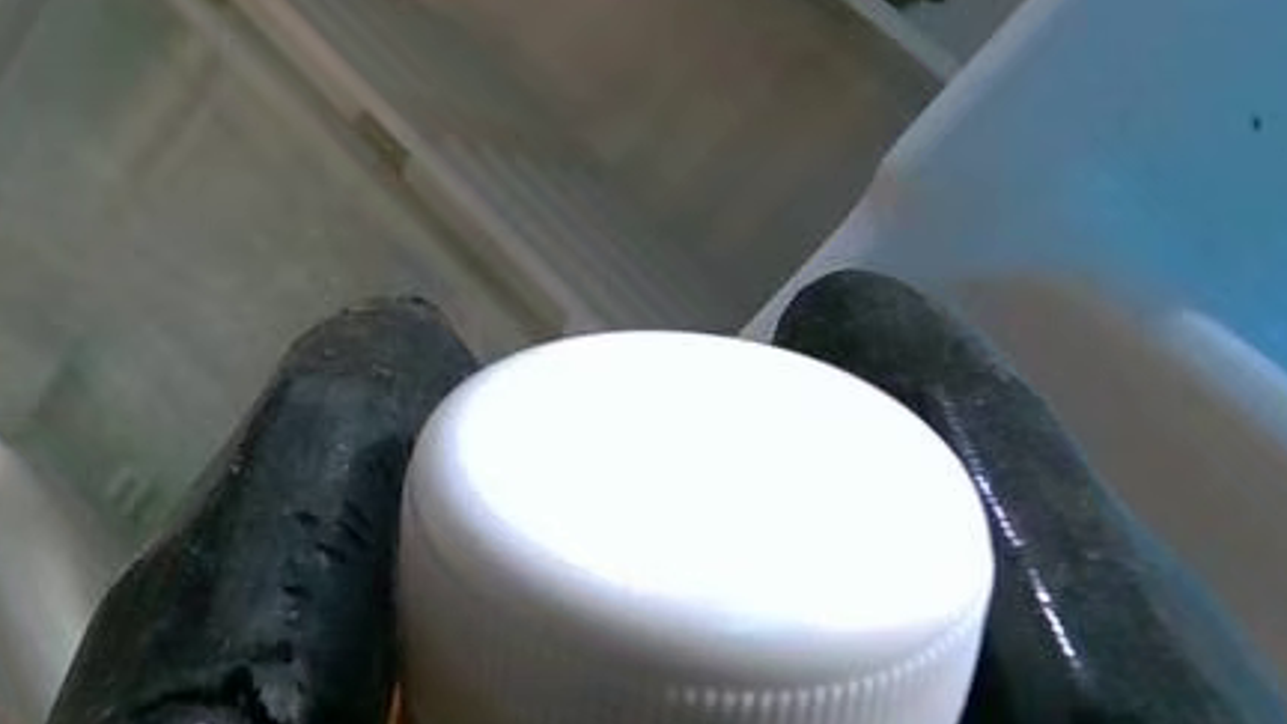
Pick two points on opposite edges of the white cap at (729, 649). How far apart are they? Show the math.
Actual size ≈ 2.8 cm
Endpoints: (406, 649), (978, 649)
Size in pixels = 978 − 406 = 572 px
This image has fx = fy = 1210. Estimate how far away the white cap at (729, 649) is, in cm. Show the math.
Distance from the camera = focal length × actual size / size in pixels = 1210 × 2.8 / 572 = 5.9 cm
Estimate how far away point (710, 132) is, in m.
0.711
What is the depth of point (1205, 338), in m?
0.173
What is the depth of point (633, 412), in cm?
6.5
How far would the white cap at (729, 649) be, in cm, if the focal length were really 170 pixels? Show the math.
Distance from the camera = focal length × actual size / size in pixels = 170 × 2.8 / 572 = 0.8 cm
